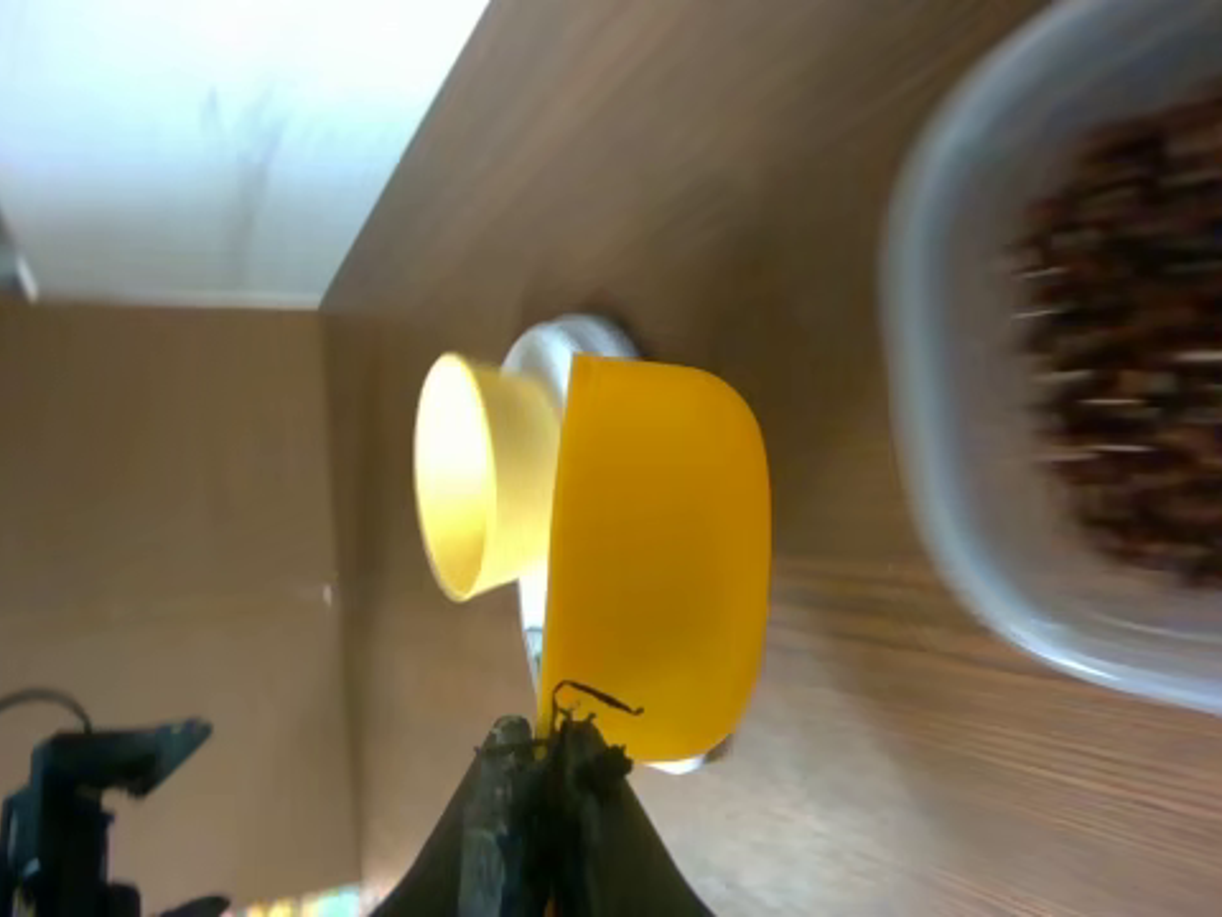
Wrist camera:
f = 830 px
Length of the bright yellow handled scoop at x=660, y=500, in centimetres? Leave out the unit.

6.0

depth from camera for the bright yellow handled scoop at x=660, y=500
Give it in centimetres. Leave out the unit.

12.0

